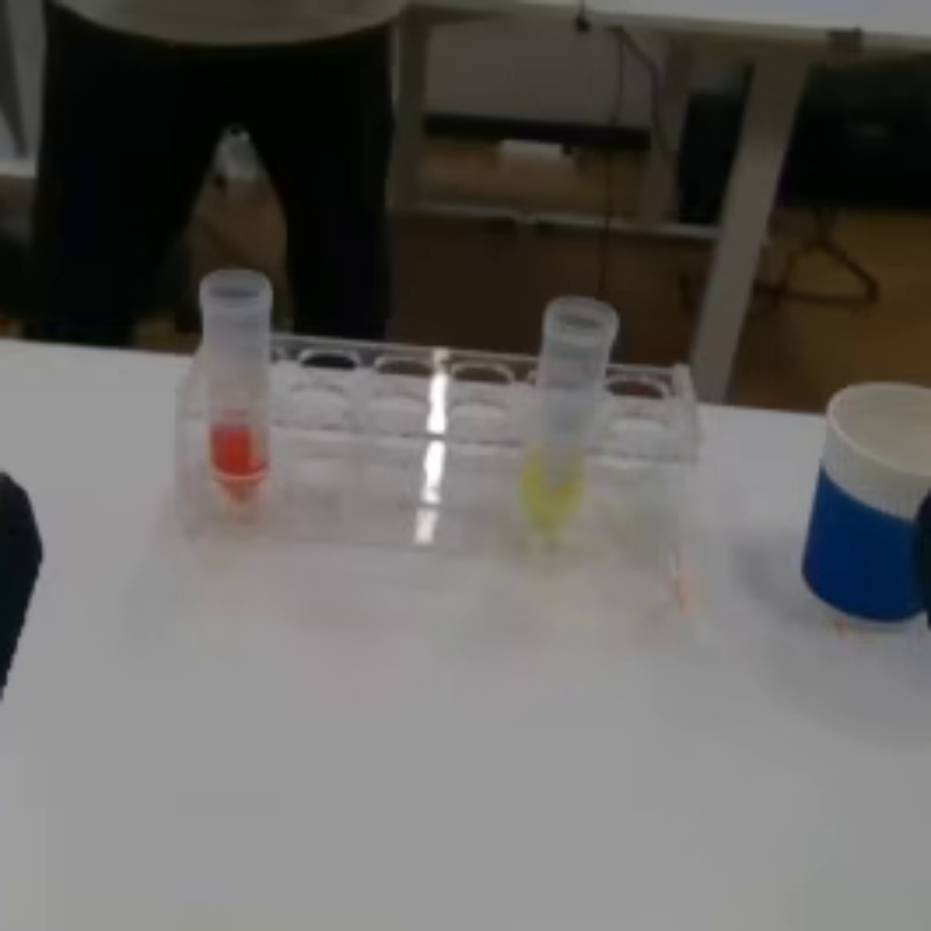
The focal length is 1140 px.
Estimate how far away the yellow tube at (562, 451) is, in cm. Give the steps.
True size: about 12.0 cm
Edge pixels: (549, 544), (584, 298)
Size in the image = sqrt((584 - 549)^2 + (544 - 298)^2) = 248 px
Depth = focal length * true size / size in the image = 1140 * 12.0 / 248 = 55.2 cm
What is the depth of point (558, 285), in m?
2.536
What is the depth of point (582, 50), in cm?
328.9
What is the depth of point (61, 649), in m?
0.490
